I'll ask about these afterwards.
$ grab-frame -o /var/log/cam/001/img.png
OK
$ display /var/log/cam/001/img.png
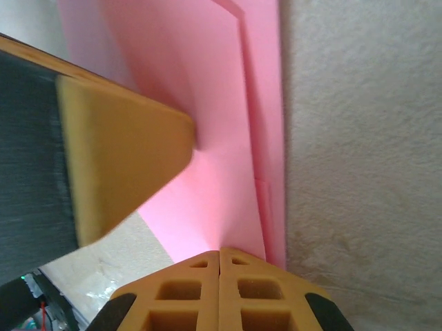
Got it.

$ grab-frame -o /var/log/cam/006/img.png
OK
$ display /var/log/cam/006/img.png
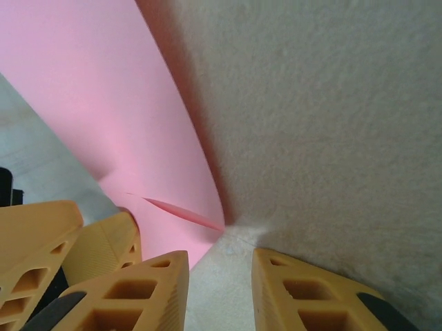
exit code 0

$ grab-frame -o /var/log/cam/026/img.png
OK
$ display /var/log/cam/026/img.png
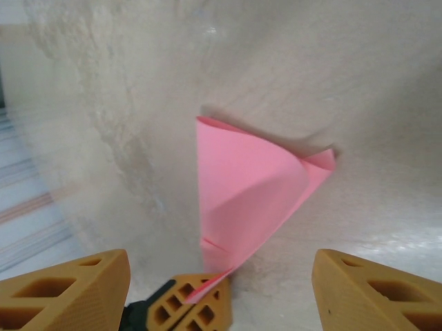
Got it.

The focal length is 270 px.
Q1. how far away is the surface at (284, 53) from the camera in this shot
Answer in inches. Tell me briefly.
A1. Depth: 5 in.

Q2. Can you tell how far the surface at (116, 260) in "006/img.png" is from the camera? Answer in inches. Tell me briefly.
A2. I'd estimate 6 in.

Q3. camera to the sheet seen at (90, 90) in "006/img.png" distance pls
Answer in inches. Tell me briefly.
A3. Around 5 in.

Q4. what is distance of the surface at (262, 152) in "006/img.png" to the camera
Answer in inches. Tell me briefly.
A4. Approximately 3 in.

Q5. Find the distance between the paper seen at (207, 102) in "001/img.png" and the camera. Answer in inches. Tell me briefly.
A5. Somewhere near 3 in.

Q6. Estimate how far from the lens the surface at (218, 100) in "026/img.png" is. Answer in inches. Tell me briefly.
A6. Somewhere near 6 in.

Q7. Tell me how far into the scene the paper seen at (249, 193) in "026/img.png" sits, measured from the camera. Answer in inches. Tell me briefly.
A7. The paper seen at (249, 193) in "026/img.png" sits about 7 in away.

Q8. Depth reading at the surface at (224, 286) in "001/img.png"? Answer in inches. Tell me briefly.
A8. I'd estimate 3 in.

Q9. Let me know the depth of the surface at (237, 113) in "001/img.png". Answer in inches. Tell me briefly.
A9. It's 3 in away.

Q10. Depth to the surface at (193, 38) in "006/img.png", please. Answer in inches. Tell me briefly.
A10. 3 in, roughly.

